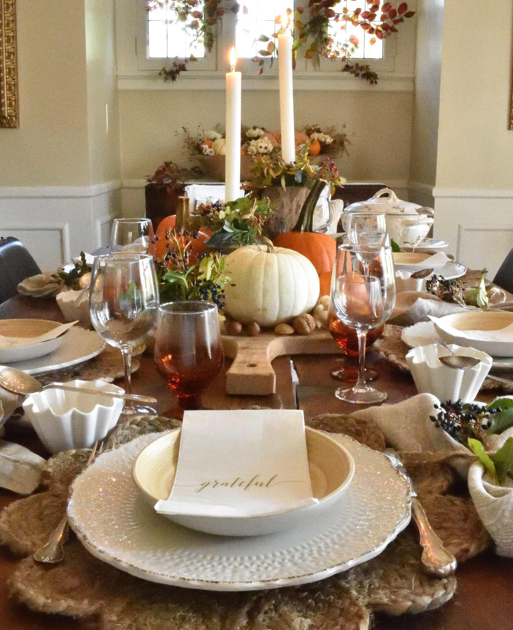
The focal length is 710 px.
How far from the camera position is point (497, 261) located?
12.7 feet

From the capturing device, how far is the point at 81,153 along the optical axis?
3.68 m

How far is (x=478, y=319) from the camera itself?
121cm

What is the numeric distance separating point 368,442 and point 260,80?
373 cm

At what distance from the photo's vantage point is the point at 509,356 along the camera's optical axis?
1.05 meters

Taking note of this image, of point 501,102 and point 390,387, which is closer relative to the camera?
point 390,387

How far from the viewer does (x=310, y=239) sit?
153 cm

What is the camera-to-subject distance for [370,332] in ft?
3.51

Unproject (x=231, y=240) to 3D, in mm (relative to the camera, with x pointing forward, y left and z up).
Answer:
(1375, 48, 144)

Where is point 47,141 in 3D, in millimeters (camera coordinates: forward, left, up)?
(3671, 1085, 899)

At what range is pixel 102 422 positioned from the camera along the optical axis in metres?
0.75

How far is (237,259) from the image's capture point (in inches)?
48.5

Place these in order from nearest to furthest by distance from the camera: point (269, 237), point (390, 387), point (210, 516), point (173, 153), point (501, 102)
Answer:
point (210, 516) → point (390, 387) → point (269, 237) → point (501, 102) → point (173, 153)

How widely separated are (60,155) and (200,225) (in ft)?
8.22

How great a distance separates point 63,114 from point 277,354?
288cm

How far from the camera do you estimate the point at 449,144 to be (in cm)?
368

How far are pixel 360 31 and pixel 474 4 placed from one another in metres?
0.75

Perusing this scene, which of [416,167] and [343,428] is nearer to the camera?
[343,428]

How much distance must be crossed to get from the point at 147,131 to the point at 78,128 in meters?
0.71

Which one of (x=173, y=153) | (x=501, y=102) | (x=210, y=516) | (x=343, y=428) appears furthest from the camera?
(x=173, y=153)

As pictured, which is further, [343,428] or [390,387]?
[390,387]

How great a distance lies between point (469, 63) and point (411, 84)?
24.1 inches

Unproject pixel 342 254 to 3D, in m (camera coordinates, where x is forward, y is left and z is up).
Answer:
(0.99, -0.12, 0.08)
